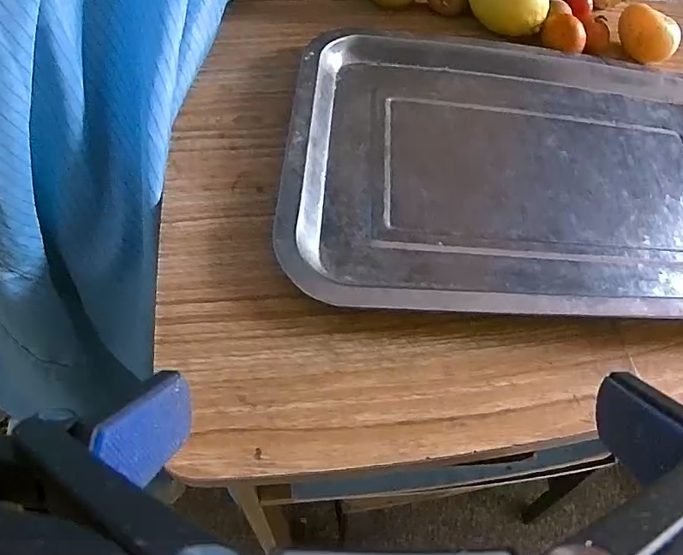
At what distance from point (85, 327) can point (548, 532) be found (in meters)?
0.777

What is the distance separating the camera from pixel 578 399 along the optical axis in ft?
0.881

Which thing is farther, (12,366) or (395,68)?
(12,366)

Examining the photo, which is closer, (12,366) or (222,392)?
(222,392)

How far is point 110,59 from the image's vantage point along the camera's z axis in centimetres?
30.3

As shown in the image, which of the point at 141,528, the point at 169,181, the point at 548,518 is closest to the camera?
the point at 141,528

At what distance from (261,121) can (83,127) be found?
10.2 centimetres

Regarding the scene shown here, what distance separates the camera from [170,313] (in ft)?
0.932

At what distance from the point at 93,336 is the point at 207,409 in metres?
0.210

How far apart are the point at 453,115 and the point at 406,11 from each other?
12.1 centimetres

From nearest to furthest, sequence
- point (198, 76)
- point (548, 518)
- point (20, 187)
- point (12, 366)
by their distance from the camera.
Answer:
point (20, 187) < point (198, 76) < point (12, 366) < point (548, 518)

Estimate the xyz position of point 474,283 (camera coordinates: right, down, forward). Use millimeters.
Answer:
(62, 3, 292)

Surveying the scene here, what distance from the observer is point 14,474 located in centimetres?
8.2

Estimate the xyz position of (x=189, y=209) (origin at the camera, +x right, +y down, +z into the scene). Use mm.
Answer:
(-77, -34, 316)

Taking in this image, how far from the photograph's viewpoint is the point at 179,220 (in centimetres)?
31.2

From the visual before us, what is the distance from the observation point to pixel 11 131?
271 millimetres

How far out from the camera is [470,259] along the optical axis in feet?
0.980

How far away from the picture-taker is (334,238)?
30.4cm

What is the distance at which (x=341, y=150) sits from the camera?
33.3 centimetres

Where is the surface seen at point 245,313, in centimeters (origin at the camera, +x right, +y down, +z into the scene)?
(-4.3, 1.7, 28.6)

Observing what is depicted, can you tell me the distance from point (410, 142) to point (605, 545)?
0.295 m

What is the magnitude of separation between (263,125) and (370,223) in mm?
94
